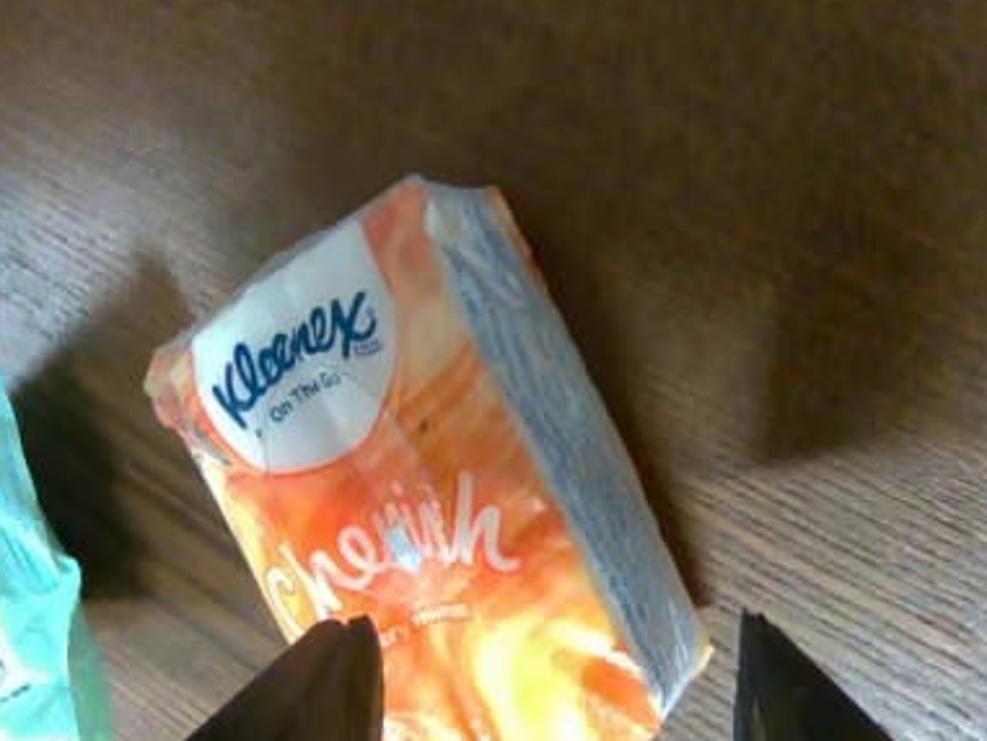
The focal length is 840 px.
The approach depth from the fingertips to the orange packet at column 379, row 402 is about 0.017 m.
Getting the TCP in line with the orange packet takes 0.019 m to the left and 0.025 m up.
